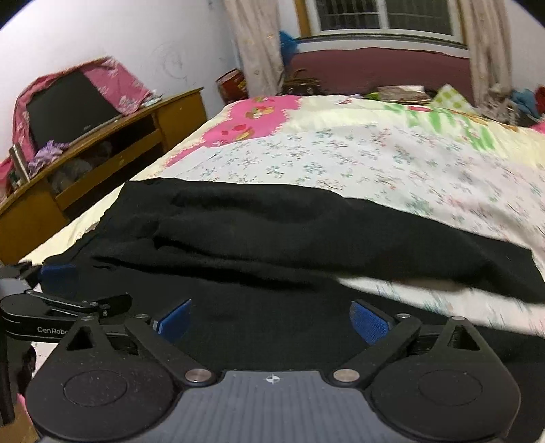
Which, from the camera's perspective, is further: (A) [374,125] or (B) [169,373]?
(A) [374,125]

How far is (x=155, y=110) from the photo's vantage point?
104.5 cm

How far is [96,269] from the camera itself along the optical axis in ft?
1.135

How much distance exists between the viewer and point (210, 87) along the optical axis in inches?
73.67

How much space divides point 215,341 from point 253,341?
0.123ft

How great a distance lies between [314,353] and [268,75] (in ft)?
7.209

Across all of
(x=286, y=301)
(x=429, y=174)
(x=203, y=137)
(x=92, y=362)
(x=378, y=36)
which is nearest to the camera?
(x=92, y=362)

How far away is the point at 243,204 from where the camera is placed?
15.49 inches

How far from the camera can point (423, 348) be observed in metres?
0.071

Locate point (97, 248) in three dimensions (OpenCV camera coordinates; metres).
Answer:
(-0.330, 0.016, 0.386)

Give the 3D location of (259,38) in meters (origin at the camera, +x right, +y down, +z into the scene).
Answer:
(-0.135, -1.669, 1.610)

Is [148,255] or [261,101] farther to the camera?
[261,101]

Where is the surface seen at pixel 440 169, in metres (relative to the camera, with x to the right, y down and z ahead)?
(0.337, -0.143, 0.420)

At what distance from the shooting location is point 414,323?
7.7cm

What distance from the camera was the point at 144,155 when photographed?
107.7 centimetres

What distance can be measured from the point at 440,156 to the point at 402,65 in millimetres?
1647

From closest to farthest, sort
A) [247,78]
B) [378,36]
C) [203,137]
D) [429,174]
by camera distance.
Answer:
[429,174], [203,137], [378,36], [247,78]

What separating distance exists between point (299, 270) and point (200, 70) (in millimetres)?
2149

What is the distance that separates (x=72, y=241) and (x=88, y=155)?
655 mm

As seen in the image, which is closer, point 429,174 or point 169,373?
point 169,373

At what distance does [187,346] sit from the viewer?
0.728ft

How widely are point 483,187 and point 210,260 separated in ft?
1.570

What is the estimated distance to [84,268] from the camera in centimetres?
35.6
